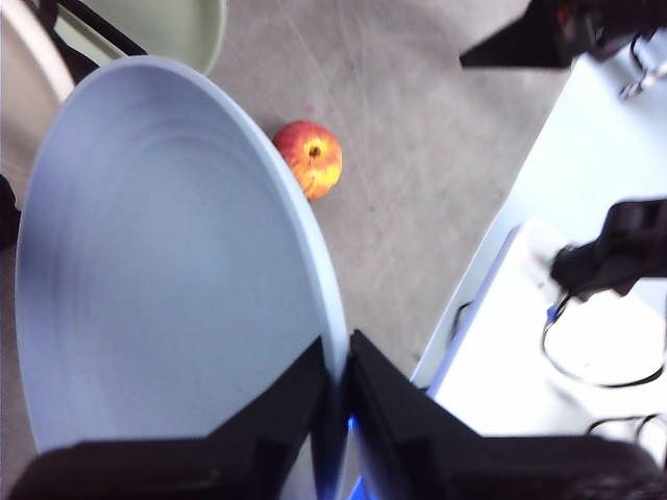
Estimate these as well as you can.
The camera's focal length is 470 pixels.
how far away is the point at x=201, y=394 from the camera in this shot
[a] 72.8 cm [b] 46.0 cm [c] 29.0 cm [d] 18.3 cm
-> d
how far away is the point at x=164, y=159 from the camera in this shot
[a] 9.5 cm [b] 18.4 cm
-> b
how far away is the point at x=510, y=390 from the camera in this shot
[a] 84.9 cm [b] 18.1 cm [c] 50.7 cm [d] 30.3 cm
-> c
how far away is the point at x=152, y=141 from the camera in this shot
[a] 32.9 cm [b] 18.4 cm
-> b
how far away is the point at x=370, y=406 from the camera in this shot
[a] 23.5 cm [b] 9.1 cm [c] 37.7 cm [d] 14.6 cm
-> b
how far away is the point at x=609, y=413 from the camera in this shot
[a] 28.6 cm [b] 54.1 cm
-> b
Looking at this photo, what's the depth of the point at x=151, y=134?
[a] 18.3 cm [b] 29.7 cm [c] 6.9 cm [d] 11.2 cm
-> a
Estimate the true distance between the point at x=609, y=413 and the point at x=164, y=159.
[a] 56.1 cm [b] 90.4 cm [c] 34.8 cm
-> a
